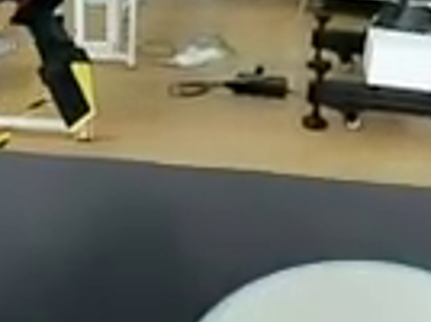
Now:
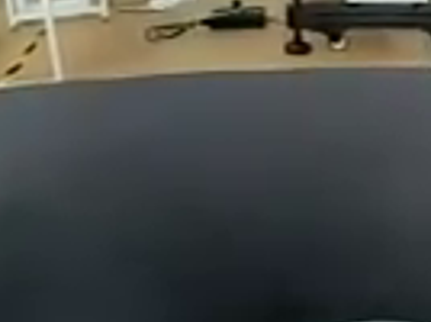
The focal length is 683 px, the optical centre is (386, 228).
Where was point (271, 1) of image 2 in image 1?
[294, 72]
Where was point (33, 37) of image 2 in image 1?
hidden
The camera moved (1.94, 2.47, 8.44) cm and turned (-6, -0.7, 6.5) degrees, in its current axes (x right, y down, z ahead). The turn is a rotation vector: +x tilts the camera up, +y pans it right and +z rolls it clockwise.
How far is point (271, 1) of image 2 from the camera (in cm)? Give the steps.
Same point in image 1: (294, 72)
Lens distortion: too large to triangulate
Depth ≈ 268.0 cm
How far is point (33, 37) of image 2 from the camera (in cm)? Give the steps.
Same point in image 1: hidden, so can't triangulate
Depth ≈ 238.1 cm
